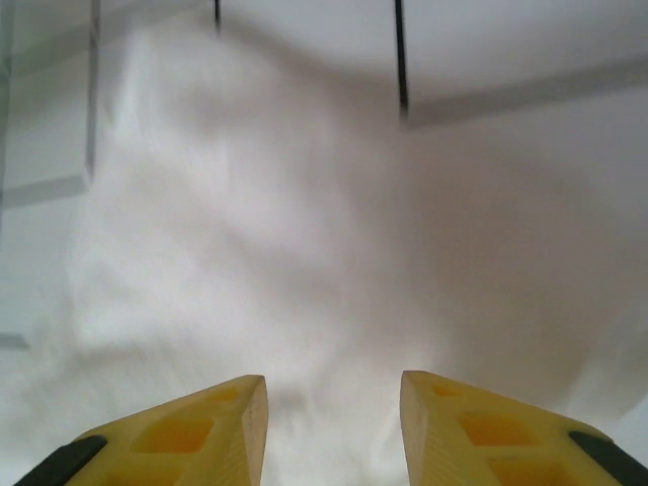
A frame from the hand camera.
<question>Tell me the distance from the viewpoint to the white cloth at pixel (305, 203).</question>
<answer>I'd estimate 185 millimeters.</answer>
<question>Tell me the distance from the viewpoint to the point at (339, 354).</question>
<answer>I'd estimate 172 millimeters.</answer>
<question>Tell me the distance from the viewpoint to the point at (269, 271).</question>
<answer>I'd estimate 190 millimeters.</answer>
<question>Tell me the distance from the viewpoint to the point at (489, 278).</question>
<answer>I'd estimate 150 millimeters.</answer>
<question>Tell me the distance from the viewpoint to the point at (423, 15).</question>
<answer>I'd estimate 169 millimeters.</answer>
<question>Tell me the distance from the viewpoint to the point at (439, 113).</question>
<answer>I'd estimate 163 millimeters.</answer>
